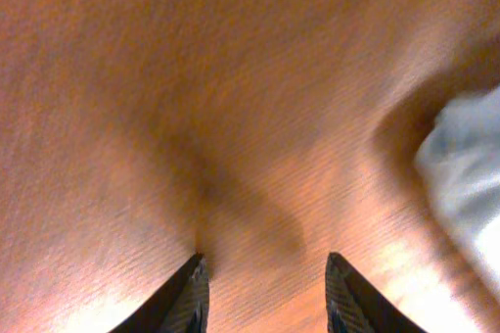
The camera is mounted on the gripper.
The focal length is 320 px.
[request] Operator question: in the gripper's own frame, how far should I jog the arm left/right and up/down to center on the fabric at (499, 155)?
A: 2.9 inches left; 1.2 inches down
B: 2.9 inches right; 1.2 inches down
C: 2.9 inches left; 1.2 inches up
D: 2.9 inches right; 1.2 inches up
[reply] D: 2.9 inches right; 1.2 inches up
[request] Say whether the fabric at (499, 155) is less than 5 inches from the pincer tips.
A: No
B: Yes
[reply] B: Yes
